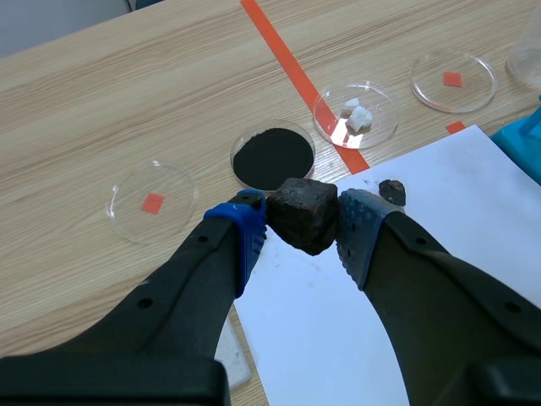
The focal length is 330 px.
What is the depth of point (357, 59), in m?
0.404
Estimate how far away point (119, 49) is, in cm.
45.2
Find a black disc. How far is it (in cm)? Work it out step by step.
Position in the image: (276, 154)
Opposite edges: (236, 175), (309, 143)
Span in the image = √((309 − 236)² + (175 − 143)²) = 80 px
Physical span ≈ 8.4 cm
Depth = focal length × physical span / span in the image = 330 × 8.4 / 80 = 34.6 cm
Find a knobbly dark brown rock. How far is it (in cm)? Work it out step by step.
Position in the image: (303, 207)
Opposite edges: (302, 179), (302, 249)
Span in the image = 249 − 179 = 70 px
Physical span ≈ 3.3 cm
Depth = focal length × physical span / span in the image = 330 × 3.3 / 70 = 15.6 cm
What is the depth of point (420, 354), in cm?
9.7
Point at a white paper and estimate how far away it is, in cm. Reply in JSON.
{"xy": [318, 340], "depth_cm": 27.0}
